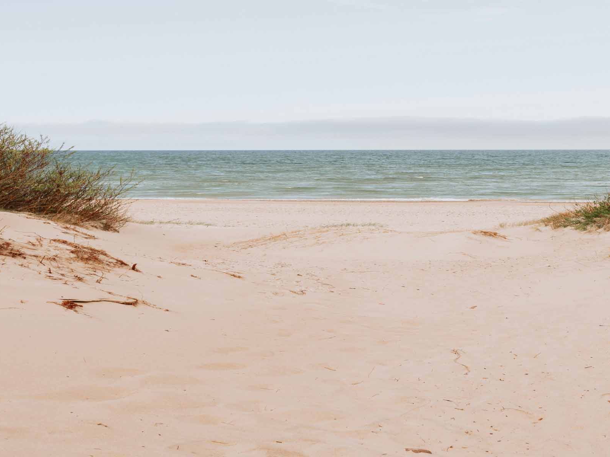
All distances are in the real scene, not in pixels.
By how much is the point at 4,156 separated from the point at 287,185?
78.0 feet

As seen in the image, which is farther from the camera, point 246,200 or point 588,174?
point 588,174

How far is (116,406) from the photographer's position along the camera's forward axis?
3.32 metres

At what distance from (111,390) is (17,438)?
29.0 inches

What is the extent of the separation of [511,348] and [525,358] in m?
0.32

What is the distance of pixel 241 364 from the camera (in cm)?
438

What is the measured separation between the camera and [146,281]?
650 centimetres

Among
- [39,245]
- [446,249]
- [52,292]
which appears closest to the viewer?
[52,292]

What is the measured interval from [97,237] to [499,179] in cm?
3038

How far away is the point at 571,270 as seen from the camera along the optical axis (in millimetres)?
8513

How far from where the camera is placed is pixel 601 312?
6000 millimetres

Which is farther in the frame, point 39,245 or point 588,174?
point 588,174

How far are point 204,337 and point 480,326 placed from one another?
2.51m

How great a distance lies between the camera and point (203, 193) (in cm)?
3053

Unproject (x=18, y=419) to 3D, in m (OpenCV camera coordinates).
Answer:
(-1.20, 0.81, 3.02)

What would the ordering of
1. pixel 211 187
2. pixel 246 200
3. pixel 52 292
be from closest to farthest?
1. pixel 52 292
2. pixel 246 200
3. pixel 211 187

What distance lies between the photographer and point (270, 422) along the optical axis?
333 cm

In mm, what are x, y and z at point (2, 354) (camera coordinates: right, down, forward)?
(-1572, 666, 3743)

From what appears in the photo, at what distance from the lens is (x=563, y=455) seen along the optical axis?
288cm

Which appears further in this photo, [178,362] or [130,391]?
[178,362]

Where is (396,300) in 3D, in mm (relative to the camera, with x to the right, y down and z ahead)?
(1025, 802, 7288)

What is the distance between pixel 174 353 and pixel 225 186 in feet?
99.4

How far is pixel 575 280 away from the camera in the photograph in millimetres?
7792
